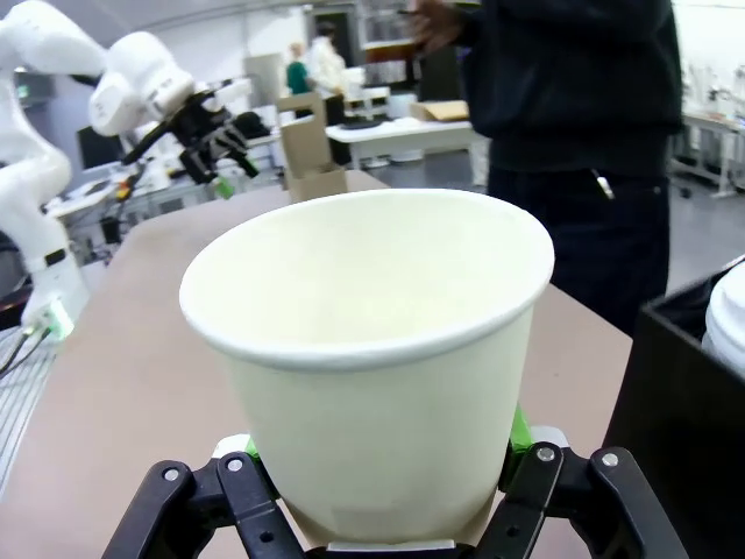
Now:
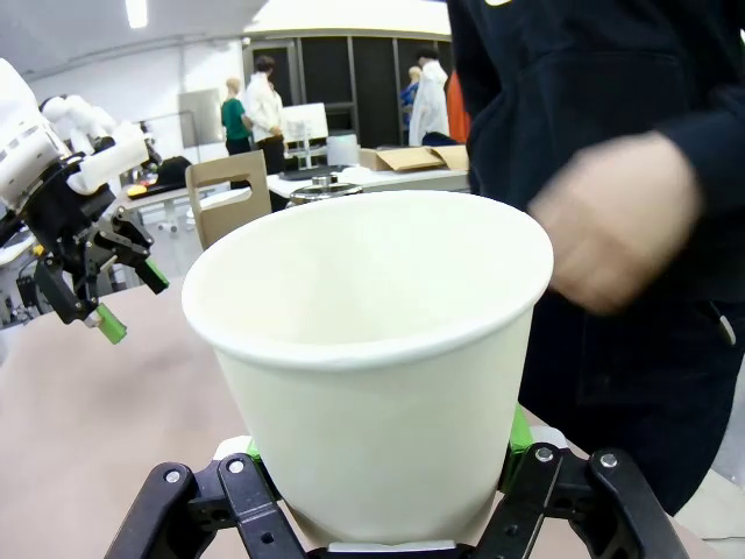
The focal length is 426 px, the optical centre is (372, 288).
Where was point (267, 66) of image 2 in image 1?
[328, 31]
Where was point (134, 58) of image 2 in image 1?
[198, 26]
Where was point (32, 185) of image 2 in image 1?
[177, 107]
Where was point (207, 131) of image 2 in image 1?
[272, 92]
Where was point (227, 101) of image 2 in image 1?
[291, 64]
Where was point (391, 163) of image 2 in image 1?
[437, 114]
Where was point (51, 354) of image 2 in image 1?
[164, 235]
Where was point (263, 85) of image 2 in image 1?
[325, 48]
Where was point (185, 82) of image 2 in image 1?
[249, 47]
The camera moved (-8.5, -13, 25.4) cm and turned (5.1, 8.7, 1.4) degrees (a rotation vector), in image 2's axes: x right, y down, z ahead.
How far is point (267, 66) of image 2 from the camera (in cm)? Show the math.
In image 1: (328, 31)
Lens distortion: too large to triangulate
Depth by eye ~ 378.4 cm
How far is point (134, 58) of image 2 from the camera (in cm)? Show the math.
In image 1: (198, 26)
Lens distortion: too large to triangulate
Depth by eye ~ 470.4 cm
